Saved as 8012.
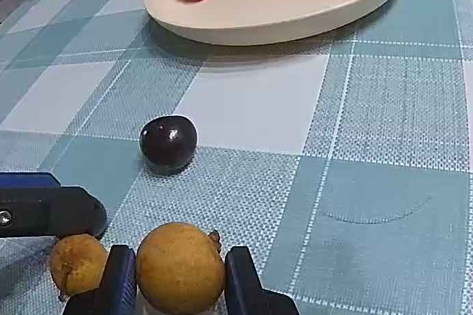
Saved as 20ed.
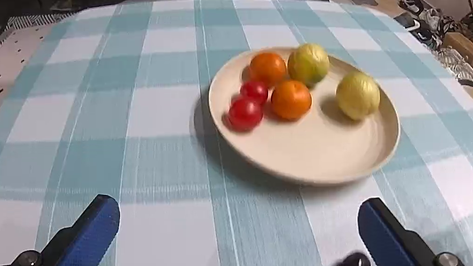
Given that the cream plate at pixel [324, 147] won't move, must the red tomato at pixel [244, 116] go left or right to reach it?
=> right
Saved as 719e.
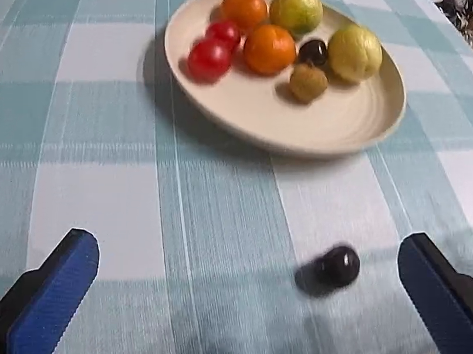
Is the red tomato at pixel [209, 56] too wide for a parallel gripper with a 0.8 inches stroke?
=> yes
